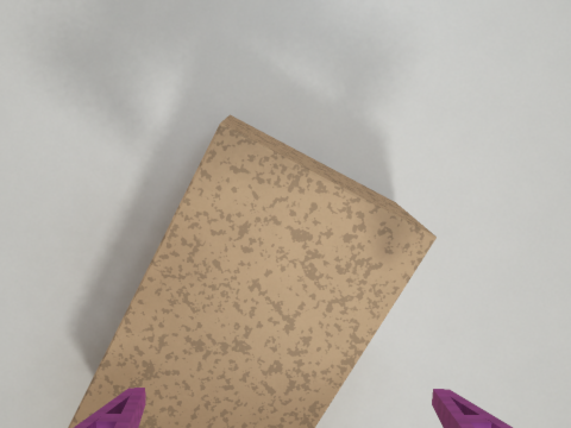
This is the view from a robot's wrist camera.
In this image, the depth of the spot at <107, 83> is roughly 0.225 meters.
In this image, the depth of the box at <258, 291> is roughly 0.189 meters.
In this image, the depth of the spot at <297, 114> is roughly 0.232 meters.
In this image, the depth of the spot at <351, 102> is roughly 0.232 meters.
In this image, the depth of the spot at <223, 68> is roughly 0.226 meters.
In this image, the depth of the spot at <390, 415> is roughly 0.273 meters.
